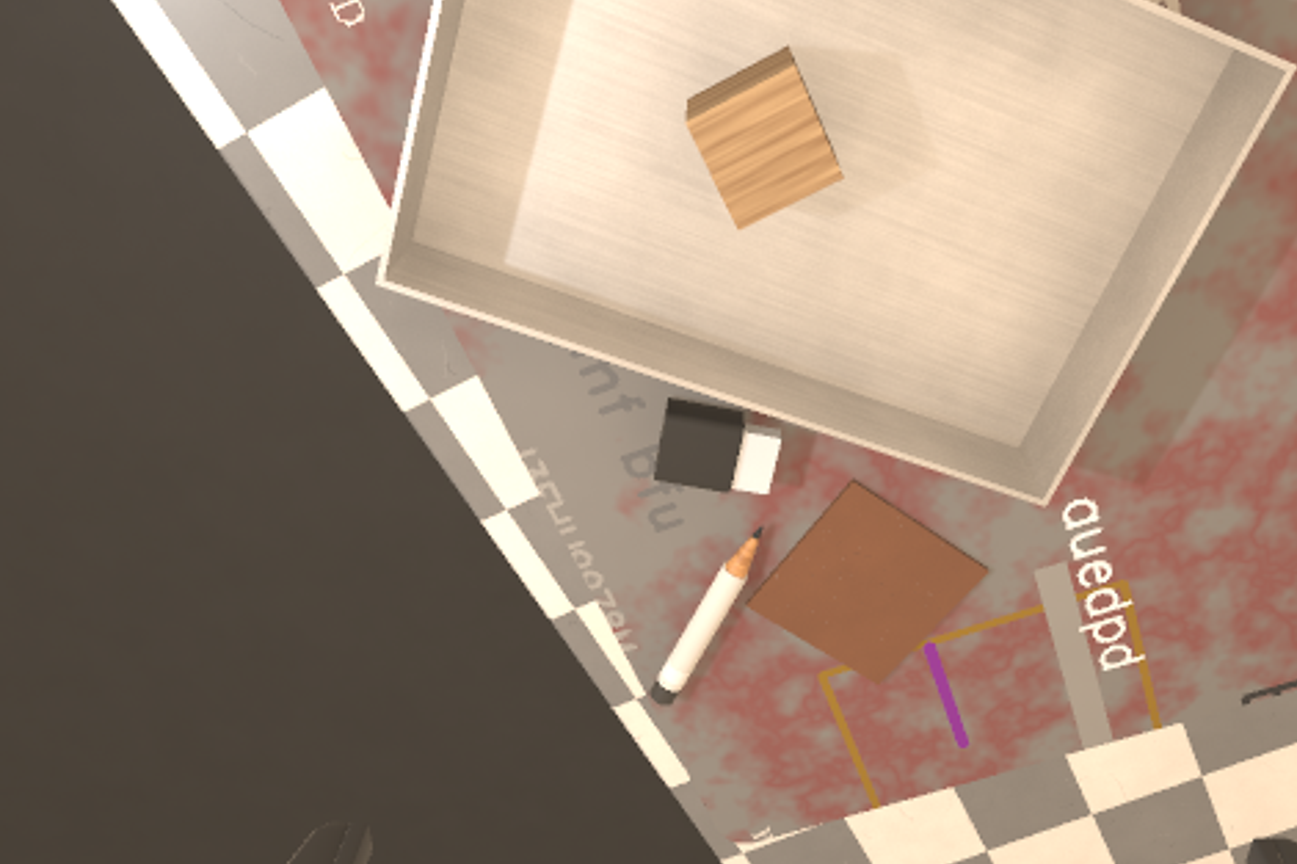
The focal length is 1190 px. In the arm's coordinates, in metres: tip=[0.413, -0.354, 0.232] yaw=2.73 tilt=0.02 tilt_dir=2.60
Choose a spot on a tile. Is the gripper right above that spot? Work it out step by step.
Tile: at (865, 583)
Spot straight below the gripper: (754, 221)
Error right in the image: about 0.050 m
Error up in the image: about -0.155 m
Image right, in the arm's axes = (cos(yaw), sin(yaw)) = (cos(2.73), sin(2.73)) = (-0.916, 0.400)
Image up, in the arm's axes = (-sin(yaw), cos(yaw)) = (-0.400, -0.916)
Move = error right * image right + error up * image up = 0.050 * (-0.916, 0.400) + (-0.155) * (-0.400, -0.916) = (0.016, 0.162) m
New position = tip + move = (0.413, -0.354) + (0.016, 0.162) = (0.429, -0.192) m
Distance to move = sqrt(0.016^2 + 0.162^2) = 0.163 m
Lined up (within 0.02 m)? 0.163 >= 0.02, so no
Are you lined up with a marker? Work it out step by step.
Marker: at (705, 625)
Spot straight below the gripper: (754, 221)
Error right in the image: about -0.015 m
Error up in the image: about -0.171 m
Image right, in the arm's axes = (cos(yaw), sin(yaw)) = (cos(2.73), sin(2.73)) = (-0.916, 0.400)
Image up, in the arm's axes = (-sin(yaw), cos(yaw)) = (-0.400, -0.916)
Move = error right * image right + error up * image up = -0.015 * (-0.916, 0.400) + (-0.171) * (-0.400, -0.916) = (0.082, 0.151) m
New position = tip + move = (0.413, -0.354) + (0.082, 0.151) = (0.495, -0.203) m
Distance to move = sqrt(0.082^2 + 0.151^2) = 0.172 m
Lined up (within 0.02 m)? 0.172 >= 0.02, so no
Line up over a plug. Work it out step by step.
Plug: at (716, 448)
Spot straight below the gripper: (754, 221)
Error right in the image: about -0.011 m
Error up in the image: about -0.088 m
Image right, in the arm's axes = (cos(yaw), sin(yaw)) = (cos(2.73), sin(2.73)) = (-0.916, 0.400)
Image up, in the arm's axes = (-sin(yaw), cos(yaw)) = (-0.400, -0.916)
Move = error right * image right + error up * image up = -0.011 * (-0.916, 0.400) + (-0.088) * (-0.400, -0.916) = (0.045, 0.076) m
New position = tip + move = (0.413, -0.354) + (0.045, 0.076) = (0.458, -0.278) m
Distance to move = sqrt(0.045^2 + 0.076^2) = 0.088 m
Lined up before the move (within 0.02 m)? 0.088 >= 0.02, so no
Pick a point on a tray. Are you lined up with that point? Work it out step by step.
Tray: at (878, 285)
Spot straight below the gripper: (754, 221)
Error right in the image: about 0.045 m
Error up in the image: about -0.031 m
Image right, in the arm's axes = (cos(yaw), sin(yaw)) = (cos(2.73), sin(2.73)) = (-0.916, 0.400)
Image up, in the arm's axes = (-sin(yaw), cos(yaw)) = (-0.400, -0.916)
Move = error right * image right + error up * image up = 0.045 * (-0.916, 0.400) + (-0.031) * (-0.400, -0.916) = (-0.029, 0.046) m
New position = tip + move = (0.413, -0.354) + (-0.029, 0.046) = (0.384, -0.308) m
Distance to move = sqrt((-0.029)^2 + 0.046^2) = 0.054 m
Lined up (within 0.02 m)? 0.054 >= 0.02, so no
